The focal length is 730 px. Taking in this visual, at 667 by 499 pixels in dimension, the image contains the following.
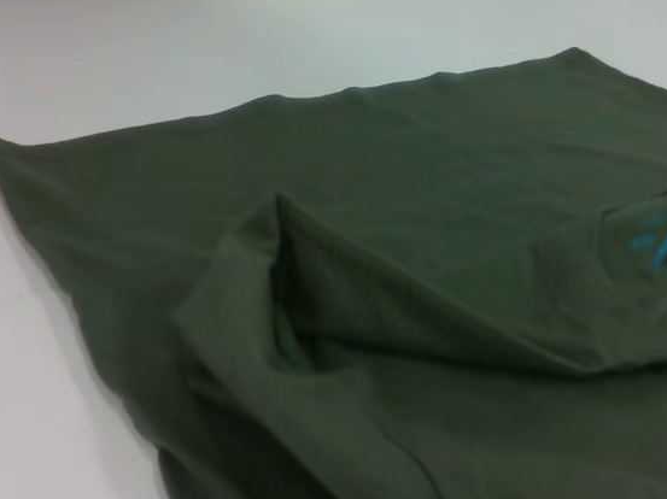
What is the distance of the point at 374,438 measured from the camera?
254mm

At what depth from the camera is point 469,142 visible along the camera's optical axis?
1.641 feet

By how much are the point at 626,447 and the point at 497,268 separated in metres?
0.120

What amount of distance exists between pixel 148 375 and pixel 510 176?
0.873ft

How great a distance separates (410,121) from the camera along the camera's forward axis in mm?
530

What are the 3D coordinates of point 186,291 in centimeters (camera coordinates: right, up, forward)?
(-6.8, -1.9, 33.8)

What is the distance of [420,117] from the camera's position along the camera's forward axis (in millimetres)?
535

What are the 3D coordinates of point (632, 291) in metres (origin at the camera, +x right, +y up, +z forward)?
(0.142, -0.020, 0.351)

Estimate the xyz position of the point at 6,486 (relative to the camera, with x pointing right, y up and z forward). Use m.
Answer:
(-0.108, -0.079, 0.246)

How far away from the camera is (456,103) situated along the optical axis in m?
0.564

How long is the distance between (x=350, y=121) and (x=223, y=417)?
30.0 centimetres

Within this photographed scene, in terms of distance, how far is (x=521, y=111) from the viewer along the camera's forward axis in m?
0.553

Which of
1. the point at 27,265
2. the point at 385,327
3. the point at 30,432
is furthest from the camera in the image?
the point at 27,265

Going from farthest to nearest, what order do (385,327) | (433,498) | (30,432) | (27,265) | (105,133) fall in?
(105,133)
(27,265)
(385,327)
(30,432)
(433,498)

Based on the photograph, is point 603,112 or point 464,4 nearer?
point 603,112

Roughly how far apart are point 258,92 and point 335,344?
0.313 metres

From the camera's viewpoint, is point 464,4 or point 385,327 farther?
point 464,4

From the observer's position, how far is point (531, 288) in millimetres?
351

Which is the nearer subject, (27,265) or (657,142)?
(27,265)

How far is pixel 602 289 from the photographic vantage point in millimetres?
348

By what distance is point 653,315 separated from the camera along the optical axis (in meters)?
0.334

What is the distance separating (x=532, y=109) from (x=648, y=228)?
0.190 m

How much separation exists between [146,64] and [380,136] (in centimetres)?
22.9
